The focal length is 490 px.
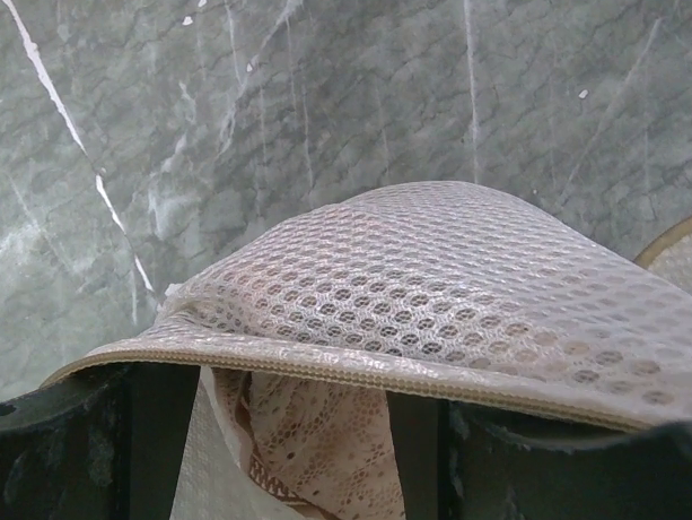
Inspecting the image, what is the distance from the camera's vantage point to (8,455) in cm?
5.2

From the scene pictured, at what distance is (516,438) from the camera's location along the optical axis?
2.49 inches

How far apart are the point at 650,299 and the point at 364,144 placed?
142 millimetres

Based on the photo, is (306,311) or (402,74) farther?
(402,74)

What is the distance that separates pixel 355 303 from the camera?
104mm

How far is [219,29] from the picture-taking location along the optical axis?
8.50 inches

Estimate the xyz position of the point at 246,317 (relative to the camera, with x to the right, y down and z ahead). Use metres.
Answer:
(-0.023, 0.013, 0.112)

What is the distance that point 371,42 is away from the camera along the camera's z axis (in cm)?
21.9

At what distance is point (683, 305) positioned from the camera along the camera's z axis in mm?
99

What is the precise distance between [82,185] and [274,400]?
0.423ft

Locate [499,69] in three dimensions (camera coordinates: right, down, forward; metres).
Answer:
(0.068, -0.084, 0.222)

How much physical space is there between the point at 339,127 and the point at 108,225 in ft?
0.369

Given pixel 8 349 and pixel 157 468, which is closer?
pixel 157 468

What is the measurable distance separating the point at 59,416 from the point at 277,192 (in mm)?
157

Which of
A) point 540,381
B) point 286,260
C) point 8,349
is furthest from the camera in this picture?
point 8,349

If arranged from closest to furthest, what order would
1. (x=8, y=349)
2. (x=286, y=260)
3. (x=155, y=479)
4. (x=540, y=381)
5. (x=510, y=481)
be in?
(x=510, y=481)
(x=540, y=381)
(x=155, y=479)
(x=286, y=260)
(x=8, y=349)

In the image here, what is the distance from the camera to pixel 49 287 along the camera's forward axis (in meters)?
0.211

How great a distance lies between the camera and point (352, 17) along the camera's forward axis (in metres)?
0.219

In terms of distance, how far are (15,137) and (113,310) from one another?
9.1 cm

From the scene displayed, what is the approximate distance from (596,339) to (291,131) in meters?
0.163

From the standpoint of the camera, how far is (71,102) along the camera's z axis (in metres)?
0.212

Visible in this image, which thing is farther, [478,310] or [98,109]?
[98,109]

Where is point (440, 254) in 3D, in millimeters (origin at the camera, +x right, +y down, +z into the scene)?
(22, -1, 115)
